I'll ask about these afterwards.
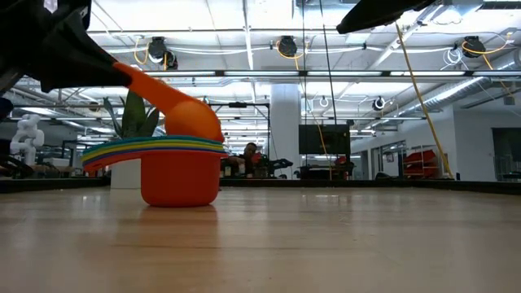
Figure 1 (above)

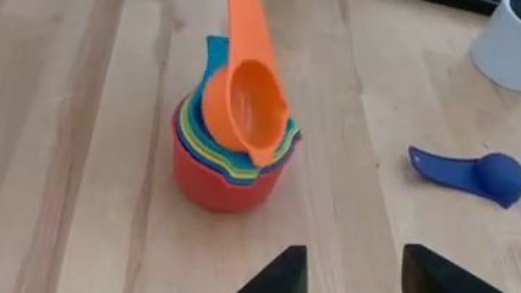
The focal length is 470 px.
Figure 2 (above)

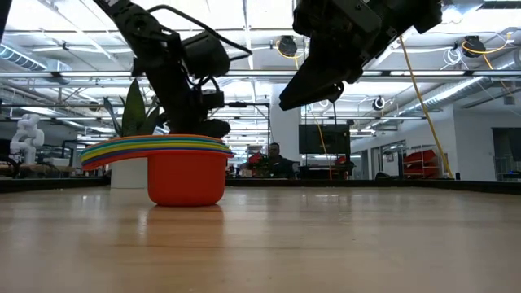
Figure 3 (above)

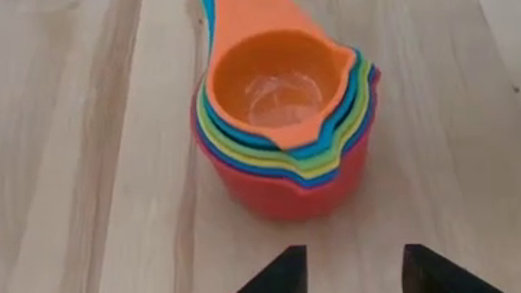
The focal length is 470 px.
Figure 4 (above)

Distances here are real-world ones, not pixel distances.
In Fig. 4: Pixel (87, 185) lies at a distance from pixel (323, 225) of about fourteen centimetres.
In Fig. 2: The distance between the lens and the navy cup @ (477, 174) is forty-two centimetres.
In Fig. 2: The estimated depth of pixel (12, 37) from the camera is forty-one centimetres.
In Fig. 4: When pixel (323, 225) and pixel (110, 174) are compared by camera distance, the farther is pixel (110, 174).
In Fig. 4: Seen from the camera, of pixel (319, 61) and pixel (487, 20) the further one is pixel (487, 20).
